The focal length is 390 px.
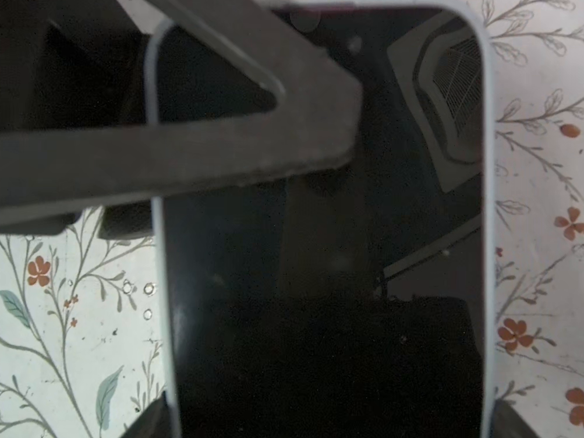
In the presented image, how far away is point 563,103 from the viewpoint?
16.0cm

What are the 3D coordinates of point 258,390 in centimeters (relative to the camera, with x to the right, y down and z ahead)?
(-0.7, 3.6, 9.0)

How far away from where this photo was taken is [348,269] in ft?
0.28

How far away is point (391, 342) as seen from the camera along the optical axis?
86 mm

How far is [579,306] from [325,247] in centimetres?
13.0

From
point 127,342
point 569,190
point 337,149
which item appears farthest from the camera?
point 127,342

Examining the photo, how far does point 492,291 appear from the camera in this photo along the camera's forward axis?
0.275 ft

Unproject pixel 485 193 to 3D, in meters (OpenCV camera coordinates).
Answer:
(0.043, -0.005, 0.082)

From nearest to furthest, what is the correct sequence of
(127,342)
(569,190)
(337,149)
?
(337,149) < (569,190) < (127,342)

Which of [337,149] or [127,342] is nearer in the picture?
[337,149]

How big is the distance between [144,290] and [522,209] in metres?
0.19

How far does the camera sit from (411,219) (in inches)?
3.31

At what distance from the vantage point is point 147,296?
210 millimetres

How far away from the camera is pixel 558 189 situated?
0.16m

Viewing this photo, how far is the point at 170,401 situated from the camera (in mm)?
93

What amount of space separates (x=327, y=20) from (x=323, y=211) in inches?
1.52

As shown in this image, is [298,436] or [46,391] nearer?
[298,436]

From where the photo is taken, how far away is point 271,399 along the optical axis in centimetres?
9.0

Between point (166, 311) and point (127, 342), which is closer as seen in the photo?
point (166, 311)

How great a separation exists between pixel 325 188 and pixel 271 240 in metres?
0.02

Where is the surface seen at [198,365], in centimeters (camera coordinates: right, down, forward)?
(-2.0, 3.0, 9.1)

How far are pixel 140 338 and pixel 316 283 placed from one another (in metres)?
0.15

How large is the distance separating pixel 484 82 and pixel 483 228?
0.098 ft
